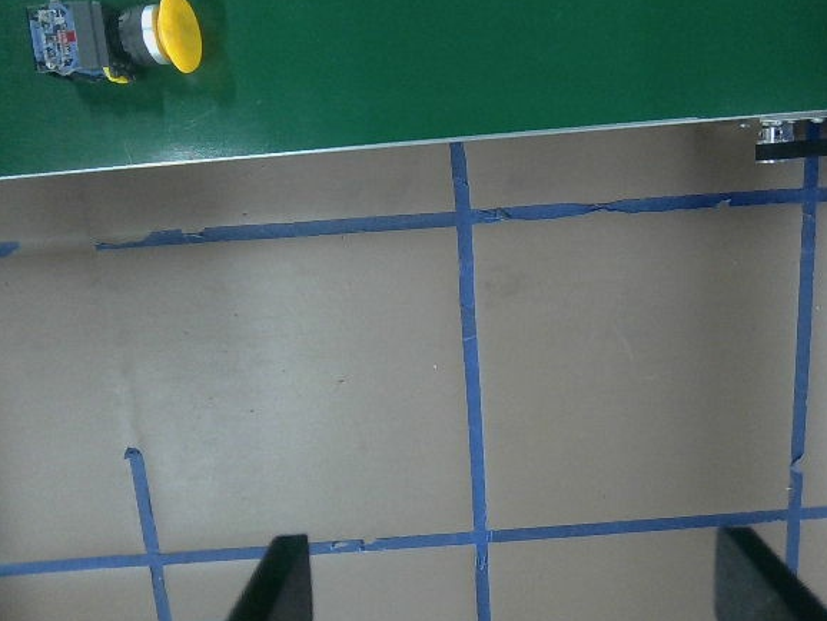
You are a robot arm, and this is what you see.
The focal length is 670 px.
**Which horizontal and vertical shift centers the end effector on the yellow cap at (178,32) in millimetres? Reply in plain English.**
158 mm left and 177 mm up should do it.

**Would moving the gripper 85 mm in its pointing direction leave it still before the yellow cap at (178,32)?**
yes

